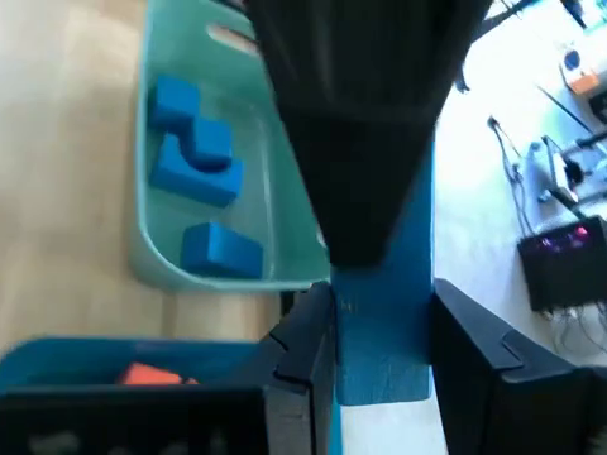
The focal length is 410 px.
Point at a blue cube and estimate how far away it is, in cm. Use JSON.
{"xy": [176, 96], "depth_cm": 30.4}
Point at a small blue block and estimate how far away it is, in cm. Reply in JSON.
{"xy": [221, 253], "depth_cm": 29.6}
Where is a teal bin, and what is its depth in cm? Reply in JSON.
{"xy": [199, 49], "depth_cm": 31.9}
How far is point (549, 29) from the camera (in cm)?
356.9
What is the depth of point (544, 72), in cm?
377.0
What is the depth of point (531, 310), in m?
2.506
